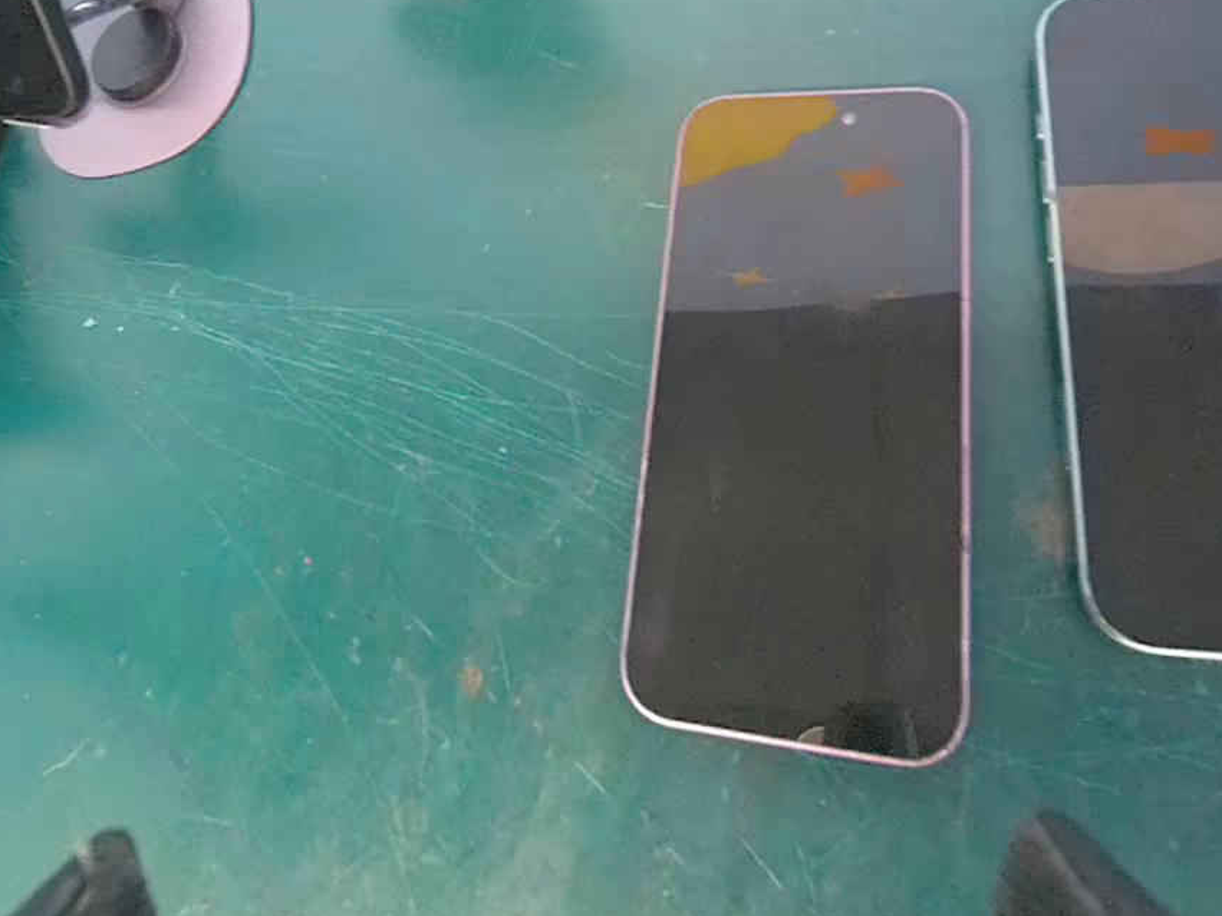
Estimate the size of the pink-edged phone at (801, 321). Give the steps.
Real size ≈ 14.9 cm
Edges: (793, 745), (806, 93)
Size in pixels = √((806 - 793)² + (745 - 93)²) = 652 px
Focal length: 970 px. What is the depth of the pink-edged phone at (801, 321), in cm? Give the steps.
Depth = focal length · real size / size in pixels = 970 · 14.9 / 652 = 22.2 cm
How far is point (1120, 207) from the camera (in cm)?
22.2
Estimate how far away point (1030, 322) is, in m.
0.222
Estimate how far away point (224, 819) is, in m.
0.228
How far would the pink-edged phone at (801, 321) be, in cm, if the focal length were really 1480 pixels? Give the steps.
Depth = focal length · real size / size in pixels = 1480 · 14.9 / 652 = 33.8 cm
